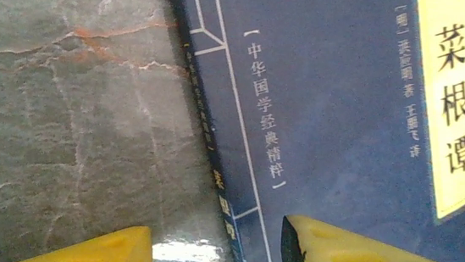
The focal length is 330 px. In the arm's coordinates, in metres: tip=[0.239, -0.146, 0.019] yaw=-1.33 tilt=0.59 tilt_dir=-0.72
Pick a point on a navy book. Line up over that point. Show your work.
Navy book: pixel (337, 69)
Where the gripper would land: (201, 220)
Offset right in the picture ≈ 0.043 m
Offset up in the picture ≈ 0.045 m
Picture right, in the arm's axes = (cos(yaw), sin(yaw)) = (cos(-1.33), sin(-1.33)) = (0.238, -0.971)
Picture up, in the arm's axes = (-sin(yaw), cos(yaw)) = (0.971, 0.238)
Move = offset right × picture right + offset up × picture up = 0.043 × (0.238, -0.971) + 0.045 × (0.971, 0.238) = (0.054, -0.031) m
Target = tip + move = (0.239, -0.146) + (0.054, -0.031) = (0.293, -0.177) m
Length of the move = √(0.054² + (-0.031)²) = 0.062 m
Already lined up (within 0.02 m)? 0.062 ≥ 0.02, so no
